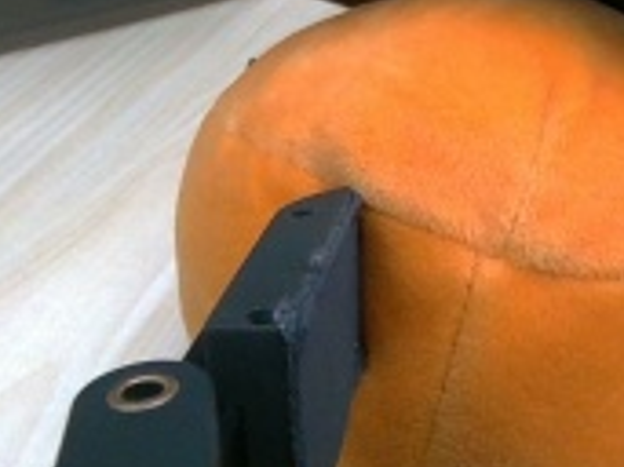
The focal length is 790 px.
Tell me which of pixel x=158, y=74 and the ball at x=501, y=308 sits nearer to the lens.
ball at x=501, y=308
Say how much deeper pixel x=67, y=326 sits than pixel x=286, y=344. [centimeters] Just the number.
15.1
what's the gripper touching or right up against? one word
Plush
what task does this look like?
Probably grasping or moving a soft object
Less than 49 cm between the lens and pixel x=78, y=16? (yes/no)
yes
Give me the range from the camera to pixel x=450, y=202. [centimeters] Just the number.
9.0
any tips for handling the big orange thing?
It looks soft, so squeeze gently and avoid pulling at the seams.
